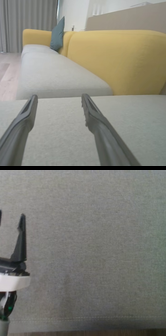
the depth at the yellow backrest at (118, 60)?
77.2 cm
Next: the teal pillow at (57, 34) or the spot at (26, 84), which is closer to the camera?
the spot at (26, 84)
Which is the closer of the two, the spot at (150, 70) or the spot at (143, 114)?
the spot at (143, 114)
When you look at this picture and think about how far things are from the camera, which would you say is nearer, the spot at (0, 76) or the spot at (21, 32)?
the spot at (0, 76)
How far from the camera would you say the spot at (119, 67) is?
75.9 cm
The spot at (57, 150) is less than 10 cm from camera, true?
no
